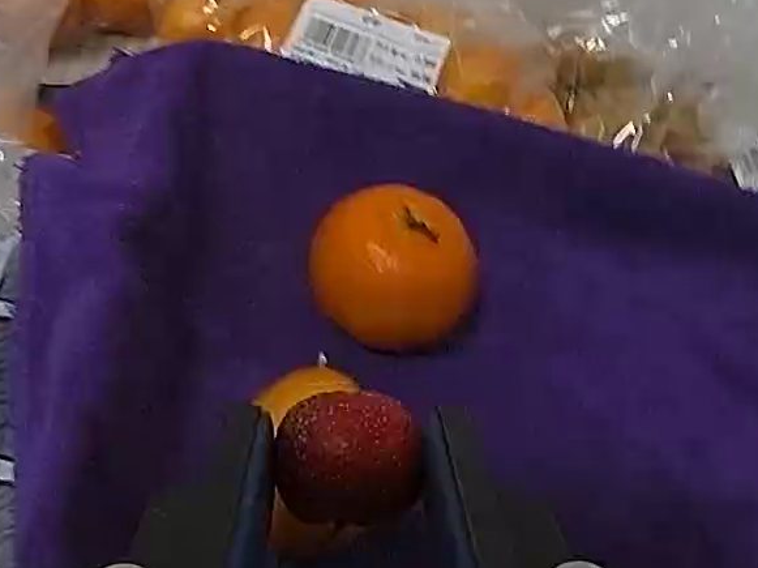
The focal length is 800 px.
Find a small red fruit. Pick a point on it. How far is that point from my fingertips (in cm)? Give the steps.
Where the fingertips would meet: pixel (344, 434), depth ≈ 13.1 cm
Small red fruit: pixel (347, 453), depth ≈ 10.9 cm
Ahead = object depth - fingertip depth = 10.9 - 13.1 = -2.2 cm
Right of the fingertips ≈ 0.0 cm
Down from the fingertips ≈ -0.3 cm
Straight-line distance = √(ahead² + right² + down²) = √((-2.2)² + 0.0² + (-0.3)²) = 2.2 cm
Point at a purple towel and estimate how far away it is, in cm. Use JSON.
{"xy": [652, 359], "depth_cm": 23.8}
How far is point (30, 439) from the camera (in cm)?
12.7
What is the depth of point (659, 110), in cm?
31.5
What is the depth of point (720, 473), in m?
0.206
